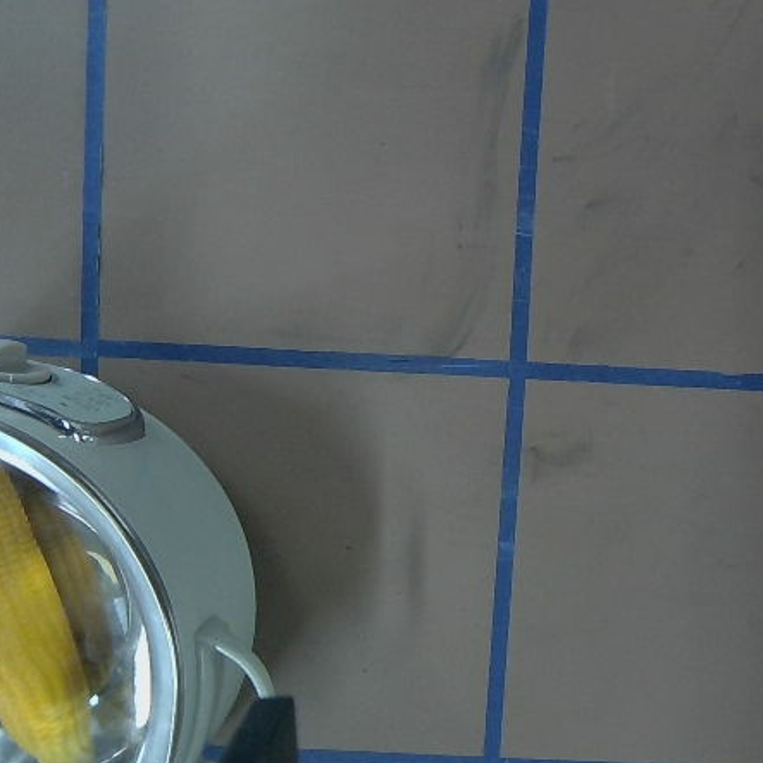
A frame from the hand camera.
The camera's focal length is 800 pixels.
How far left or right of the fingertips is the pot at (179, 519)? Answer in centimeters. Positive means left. 15.1
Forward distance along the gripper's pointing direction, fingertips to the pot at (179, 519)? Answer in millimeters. 216
